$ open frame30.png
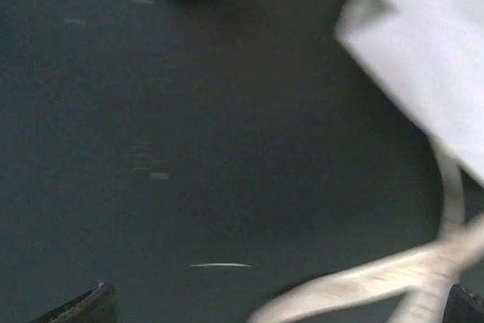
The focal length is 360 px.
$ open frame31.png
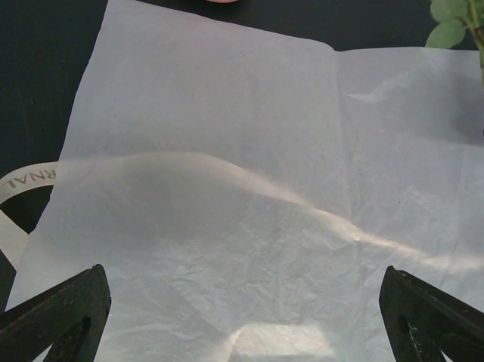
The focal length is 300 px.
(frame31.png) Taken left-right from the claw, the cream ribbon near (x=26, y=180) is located 16.4cm to the left.
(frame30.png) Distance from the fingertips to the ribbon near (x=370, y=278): 18.1cm.
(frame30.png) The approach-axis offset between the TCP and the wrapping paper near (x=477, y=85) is 16.4cm.
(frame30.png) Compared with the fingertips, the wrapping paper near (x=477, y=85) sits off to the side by 12.6cm to the right.
